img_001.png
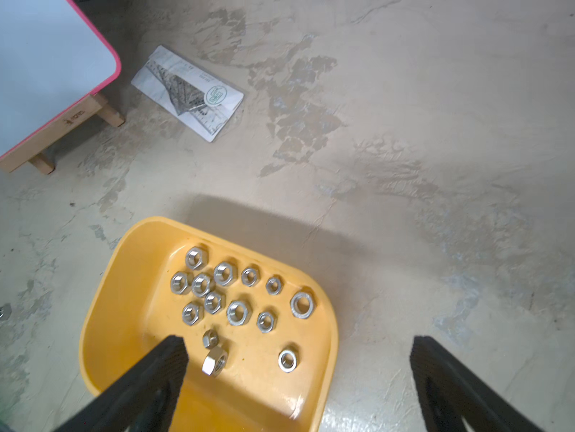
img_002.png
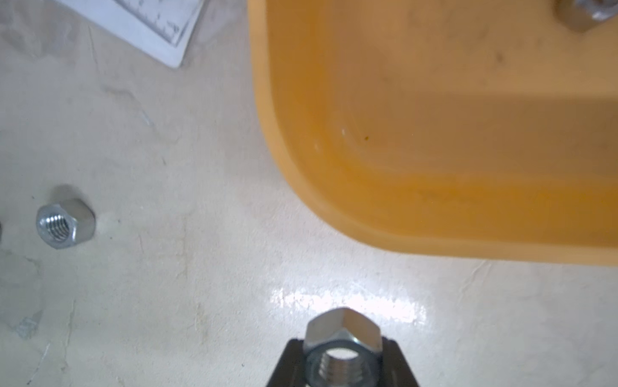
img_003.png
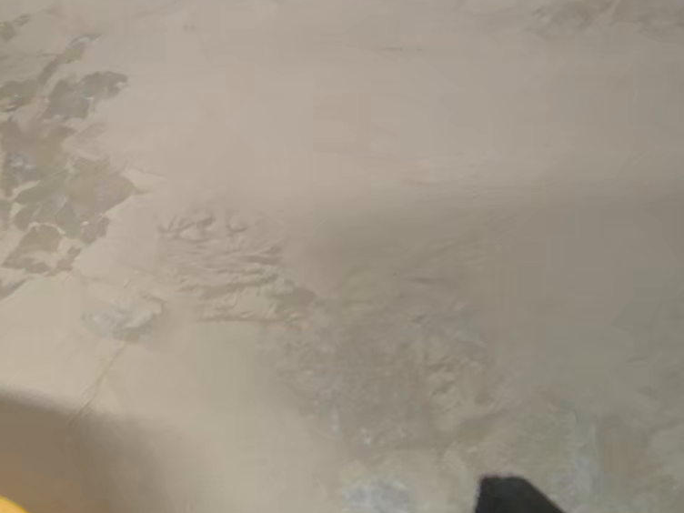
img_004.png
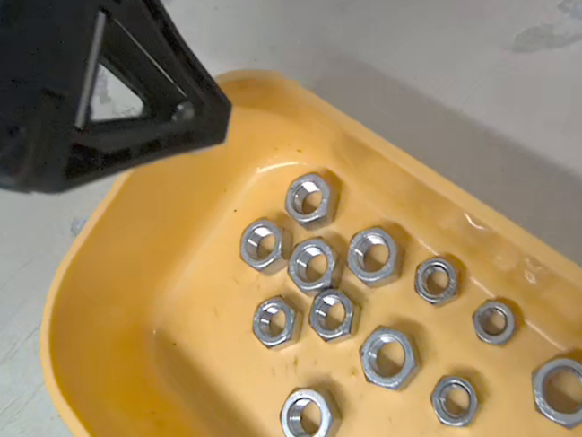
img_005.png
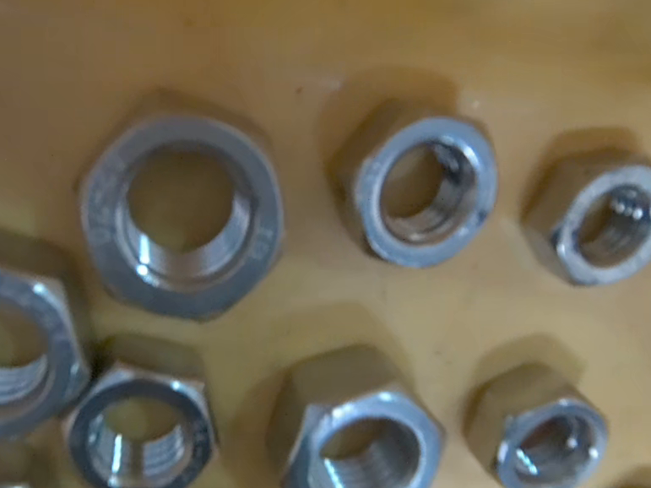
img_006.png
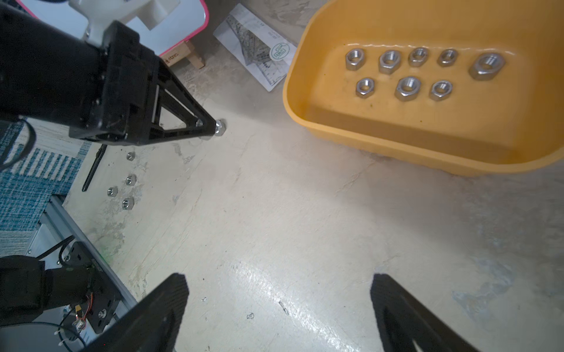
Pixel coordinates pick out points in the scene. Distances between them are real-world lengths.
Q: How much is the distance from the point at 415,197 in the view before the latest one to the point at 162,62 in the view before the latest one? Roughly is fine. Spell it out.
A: four centimetres
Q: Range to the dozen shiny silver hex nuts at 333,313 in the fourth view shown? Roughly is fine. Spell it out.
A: twenty-nine centimetres
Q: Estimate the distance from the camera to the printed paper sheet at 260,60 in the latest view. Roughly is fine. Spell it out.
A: thirty-five centimetres
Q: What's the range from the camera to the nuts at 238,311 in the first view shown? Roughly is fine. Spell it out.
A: twenty-eight centimetres
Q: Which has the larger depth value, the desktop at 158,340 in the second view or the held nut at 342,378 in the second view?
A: the desktop
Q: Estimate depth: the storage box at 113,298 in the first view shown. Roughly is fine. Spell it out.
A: twenty-eight centimetres
